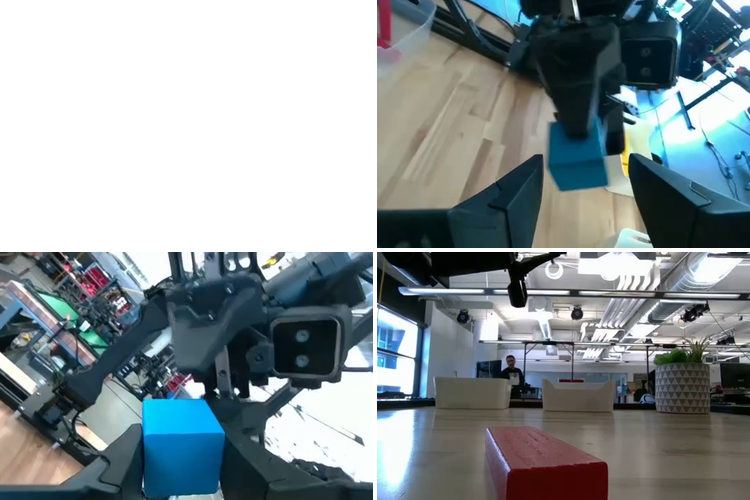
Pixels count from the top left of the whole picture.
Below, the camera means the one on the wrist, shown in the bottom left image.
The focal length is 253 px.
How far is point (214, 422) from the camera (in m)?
0.098
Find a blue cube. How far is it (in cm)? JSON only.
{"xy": [182, 446], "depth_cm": 9.3}
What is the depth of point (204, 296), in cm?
15.8
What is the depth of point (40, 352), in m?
2.677
